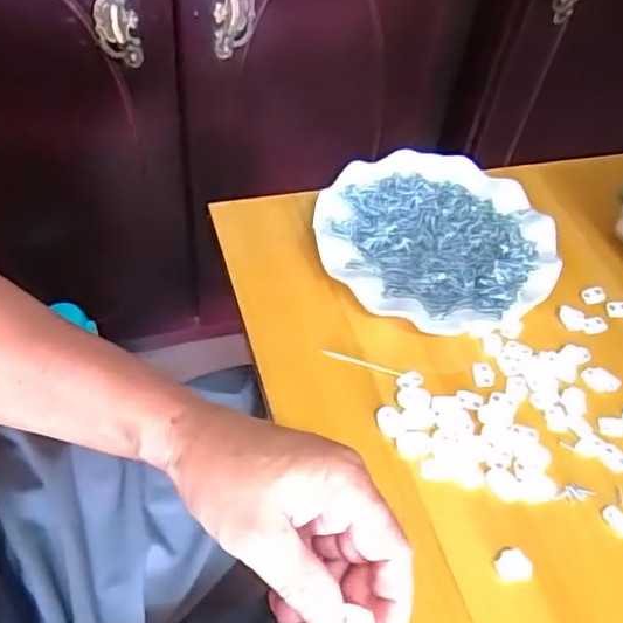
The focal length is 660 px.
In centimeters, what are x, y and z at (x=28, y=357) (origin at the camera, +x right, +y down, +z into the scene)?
(-14.1, 2.4, 32.1)

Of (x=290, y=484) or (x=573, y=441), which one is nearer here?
(x=290, y=484)

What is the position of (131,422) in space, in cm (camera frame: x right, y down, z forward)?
(-8.7, 5.4, 30.8)

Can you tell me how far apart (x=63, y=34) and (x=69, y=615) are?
0.534 metres

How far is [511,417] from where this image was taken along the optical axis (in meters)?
0.444

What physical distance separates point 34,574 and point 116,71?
0.506 meters

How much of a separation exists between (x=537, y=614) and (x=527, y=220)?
1.022 feet

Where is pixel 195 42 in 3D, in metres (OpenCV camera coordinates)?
(-0.119, -0.267, 0.704)

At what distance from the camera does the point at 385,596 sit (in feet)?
0.928

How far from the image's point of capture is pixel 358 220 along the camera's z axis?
0.535 metres

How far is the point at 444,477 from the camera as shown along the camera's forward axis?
1.347ft

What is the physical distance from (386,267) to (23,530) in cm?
32.1

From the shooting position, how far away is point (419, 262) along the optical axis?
518 millimetres

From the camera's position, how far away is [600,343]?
19.52 inches

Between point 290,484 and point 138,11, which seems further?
point 138,11

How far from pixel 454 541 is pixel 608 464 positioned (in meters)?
0.122

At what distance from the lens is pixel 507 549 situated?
37.7cm

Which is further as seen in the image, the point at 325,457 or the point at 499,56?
the point at 499,56

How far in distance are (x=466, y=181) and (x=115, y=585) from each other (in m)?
0.421

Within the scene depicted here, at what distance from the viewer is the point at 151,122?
0.748 metres

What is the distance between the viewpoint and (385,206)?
1.794 ft

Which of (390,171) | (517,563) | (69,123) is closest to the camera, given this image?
(517,563)

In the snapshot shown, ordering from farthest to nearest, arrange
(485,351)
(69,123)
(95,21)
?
(69,123) → (95,21) → (485,351)
